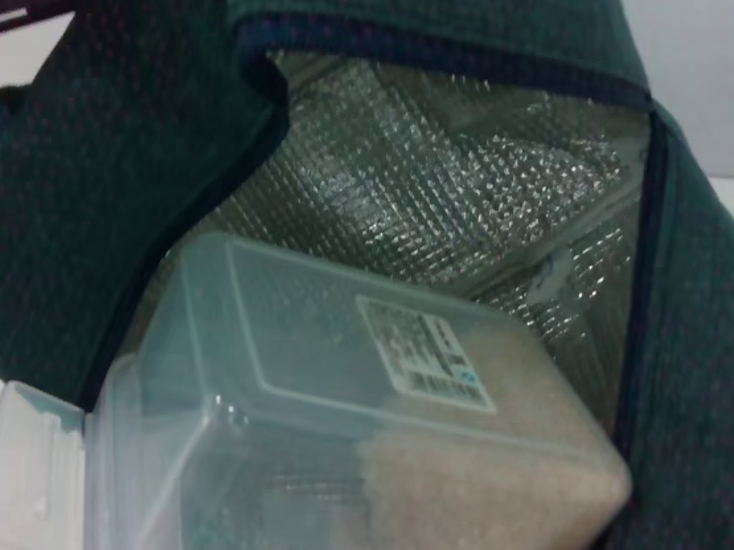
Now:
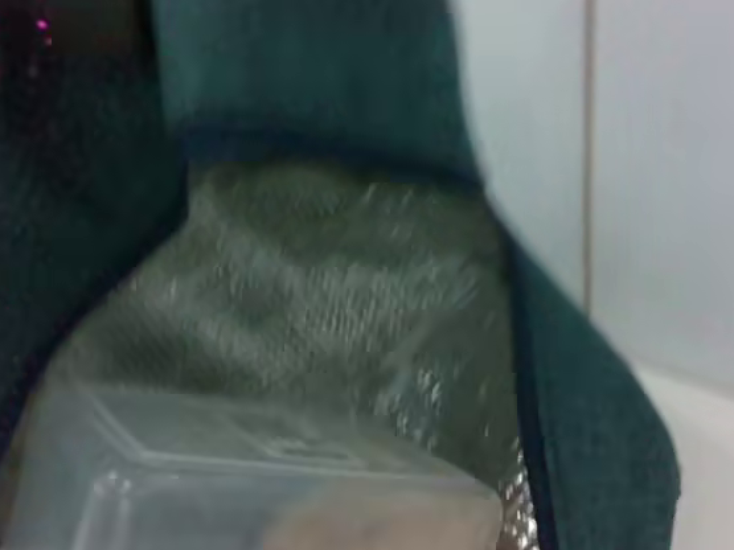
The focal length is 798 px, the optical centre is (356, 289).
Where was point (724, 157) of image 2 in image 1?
out of view
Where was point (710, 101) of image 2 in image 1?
out of view
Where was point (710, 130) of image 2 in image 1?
out of view
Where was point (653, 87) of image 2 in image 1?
out of view
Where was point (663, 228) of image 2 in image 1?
out of view
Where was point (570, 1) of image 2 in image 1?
out of view
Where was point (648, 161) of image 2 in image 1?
out of view
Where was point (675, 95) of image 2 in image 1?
out of view
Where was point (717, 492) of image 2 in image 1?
out of view
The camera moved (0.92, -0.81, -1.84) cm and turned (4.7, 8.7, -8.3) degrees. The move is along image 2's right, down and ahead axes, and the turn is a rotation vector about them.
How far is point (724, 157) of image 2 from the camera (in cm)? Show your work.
In image 1: out of view, so can't triangulate
Estimated depth ≈ 29.4 cm
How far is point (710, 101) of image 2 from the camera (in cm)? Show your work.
In image 1: out of view, so can't triangulate
Estimated depth ≈ 28.8 cm
